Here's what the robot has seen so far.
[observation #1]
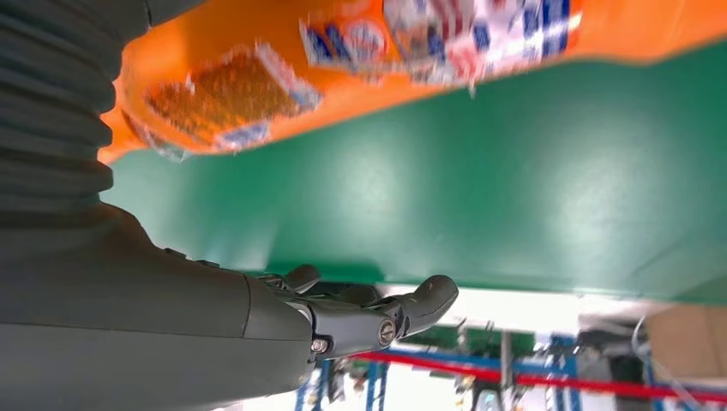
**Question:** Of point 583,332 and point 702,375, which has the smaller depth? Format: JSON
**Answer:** {"answer": "point 702,375"}

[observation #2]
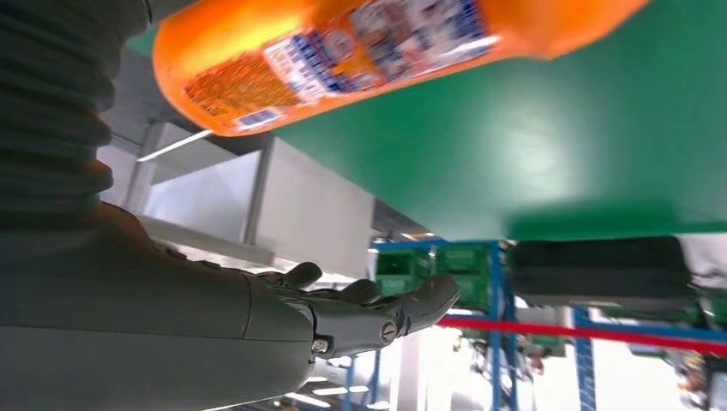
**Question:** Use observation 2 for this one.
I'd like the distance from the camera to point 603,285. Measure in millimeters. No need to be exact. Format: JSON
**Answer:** {"answer_mm": 530}

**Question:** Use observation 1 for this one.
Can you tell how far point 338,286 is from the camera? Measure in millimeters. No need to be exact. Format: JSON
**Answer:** {"answer_mm": 696}

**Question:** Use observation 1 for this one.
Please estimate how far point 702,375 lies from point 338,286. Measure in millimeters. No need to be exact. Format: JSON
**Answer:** {"answer_mm": 570}

